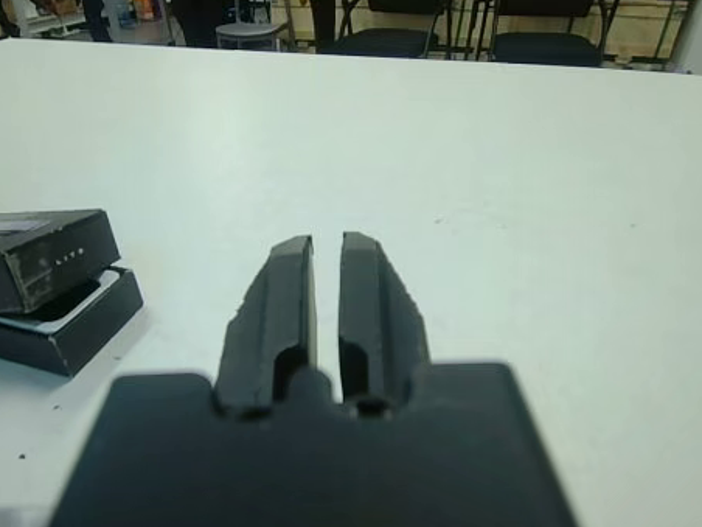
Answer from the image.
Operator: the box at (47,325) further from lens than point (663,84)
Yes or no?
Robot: No.
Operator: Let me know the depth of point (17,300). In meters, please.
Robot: About 0.173 m.
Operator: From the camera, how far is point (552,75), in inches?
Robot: About 22.3 in.
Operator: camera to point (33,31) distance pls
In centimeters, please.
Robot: About 273.5 cm.
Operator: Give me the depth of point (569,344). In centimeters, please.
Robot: About 21.5 cm.
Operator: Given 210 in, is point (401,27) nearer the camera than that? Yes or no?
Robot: Yes.
